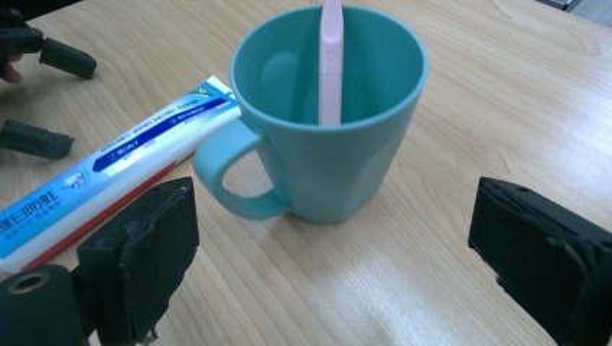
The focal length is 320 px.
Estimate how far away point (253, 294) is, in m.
0.182
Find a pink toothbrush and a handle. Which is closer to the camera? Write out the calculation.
Pink toothbrush: at (332, 20), depth ≈ 15.9 cm
Handle: at (233, 140), depth ≈ 12.7 cm
Compare the depths: 12.7 < 15.9
Closer to the camera: handle
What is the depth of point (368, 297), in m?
0.177
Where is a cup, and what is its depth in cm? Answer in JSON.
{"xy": [325, 162], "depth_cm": 13.4}
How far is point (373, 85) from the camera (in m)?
0.181
